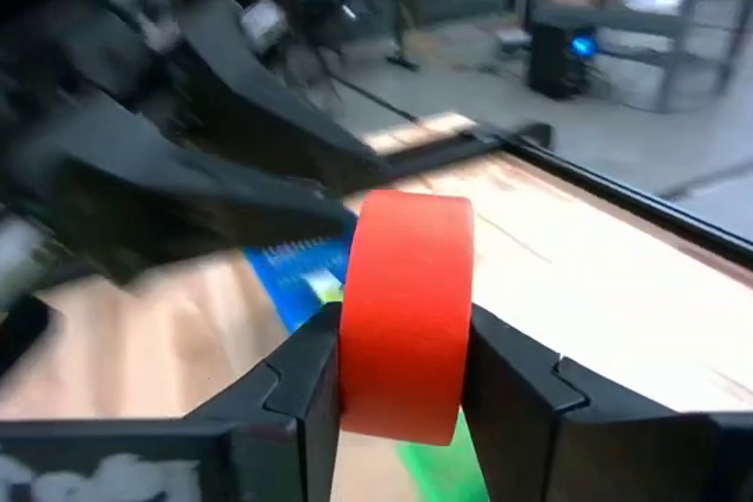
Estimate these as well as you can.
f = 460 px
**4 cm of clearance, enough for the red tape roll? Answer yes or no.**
yes

